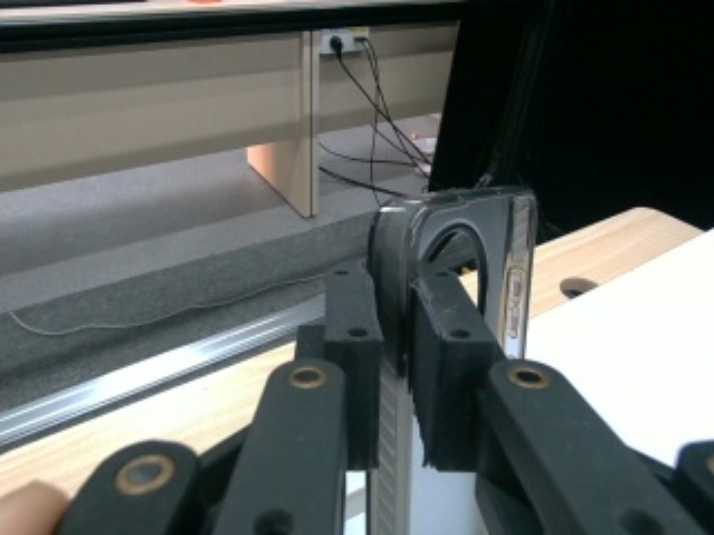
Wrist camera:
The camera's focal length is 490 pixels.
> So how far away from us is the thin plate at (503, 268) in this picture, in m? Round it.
Somewhere near 0.14 meters.
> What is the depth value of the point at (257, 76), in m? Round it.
Maybe 1.47 meters.
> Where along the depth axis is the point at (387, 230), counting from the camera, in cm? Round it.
11 centimeters or so.
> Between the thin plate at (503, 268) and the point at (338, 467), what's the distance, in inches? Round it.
They're about 4 inches apart.
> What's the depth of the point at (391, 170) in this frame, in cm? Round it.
Its depth is about 221 centimeters.
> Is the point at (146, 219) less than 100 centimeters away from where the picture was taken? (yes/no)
No
